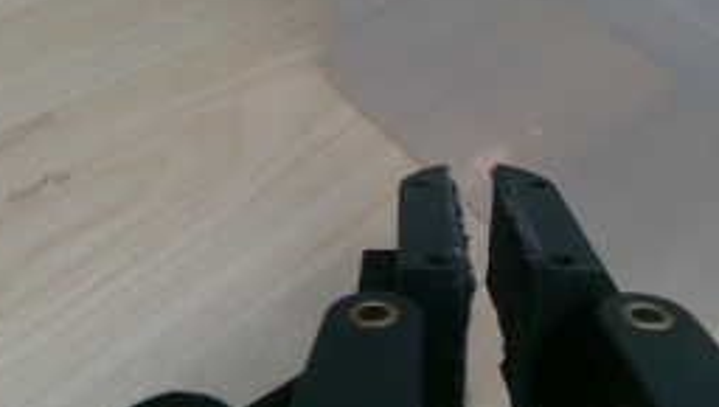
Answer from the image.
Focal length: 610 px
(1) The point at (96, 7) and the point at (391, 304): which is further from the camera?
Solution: The point at (96, 7) is further.
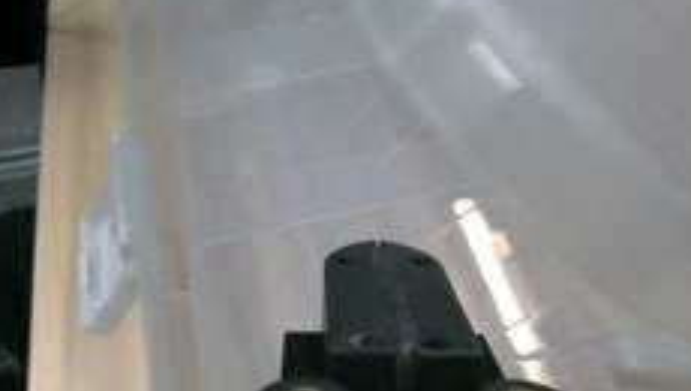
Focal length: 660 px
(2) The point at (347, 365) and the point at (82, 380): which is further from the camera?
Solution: The point at (82, 380) is further.
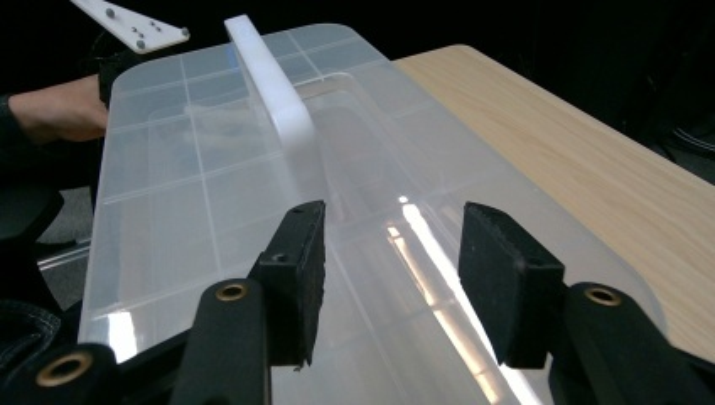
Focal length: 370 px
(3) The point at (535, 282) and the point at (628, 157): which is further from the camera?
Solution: The point at (628, 157) is further.
